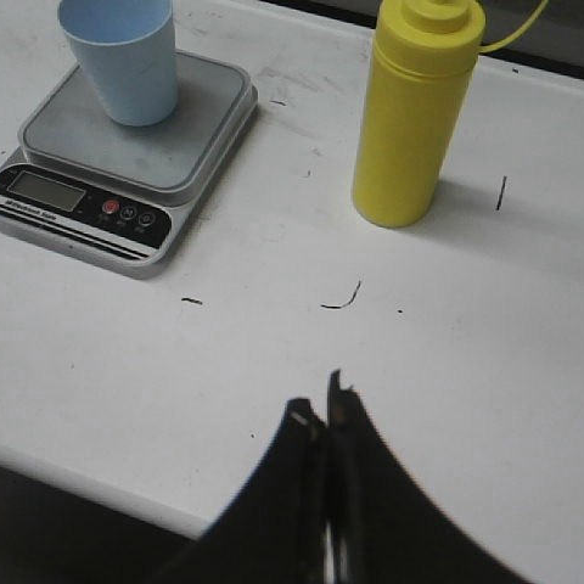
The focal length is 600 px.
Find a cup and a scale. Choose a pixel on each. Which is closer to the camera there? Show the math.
Cup: at (122, 55), depth ~ 38.9 cm
Scale: at (122, 146), depth ~ 44.9 cm
Comparison: 38.9 < 44.9
Answer: cup
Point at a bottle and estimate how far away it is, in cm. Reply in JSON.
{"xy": [410, 113], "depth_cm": 36.5}
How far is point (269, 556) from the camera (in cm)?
6.5
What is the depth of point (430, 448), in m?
0.375
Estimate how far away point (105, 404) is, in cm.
38.0
